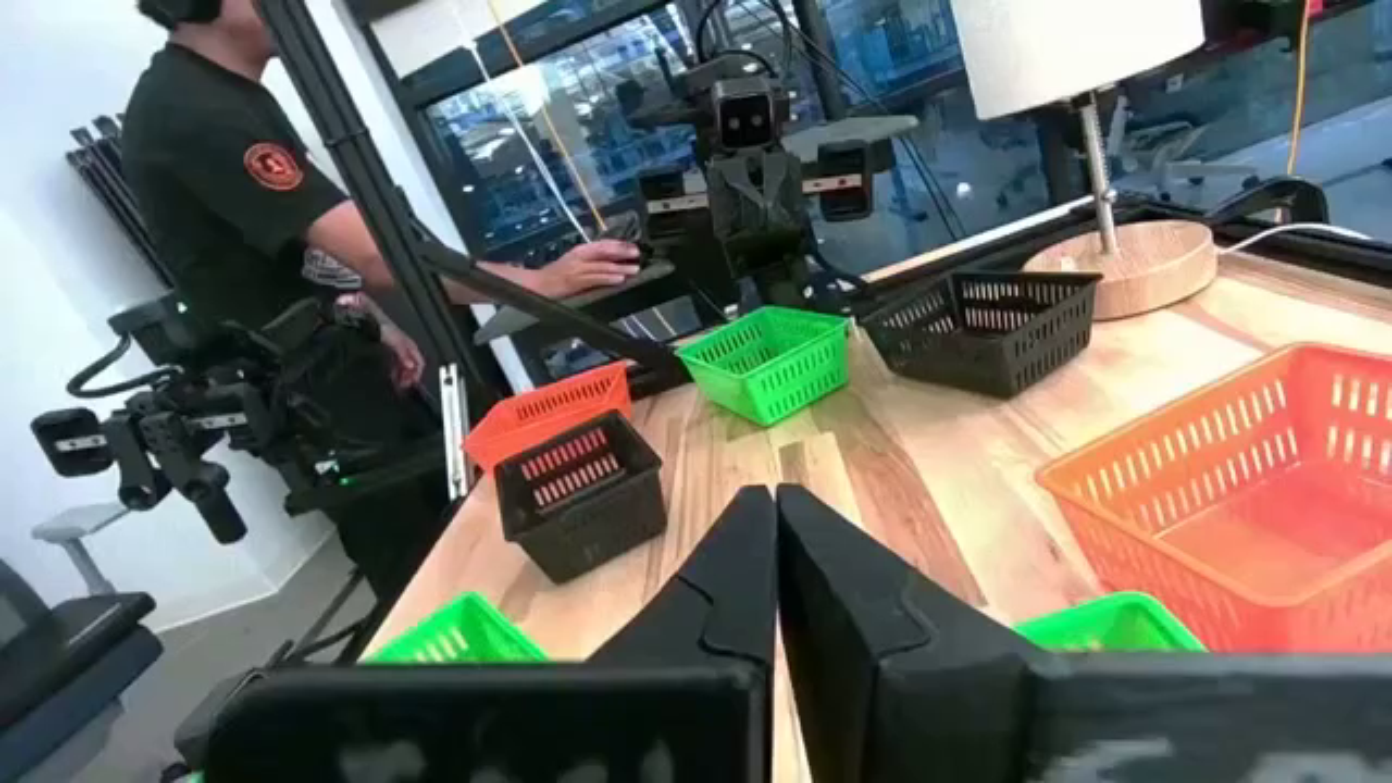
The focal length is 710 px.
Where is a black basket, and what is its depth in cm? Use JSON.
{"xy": [964, 340], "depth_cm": 50.2}
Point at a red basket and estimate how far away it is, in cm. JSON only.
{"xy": [1225, 501], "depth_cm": 34.2}
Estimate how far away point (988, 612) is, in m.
0.331
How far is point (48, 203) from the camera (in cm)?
241.7
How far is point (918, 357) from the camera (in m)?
0.543
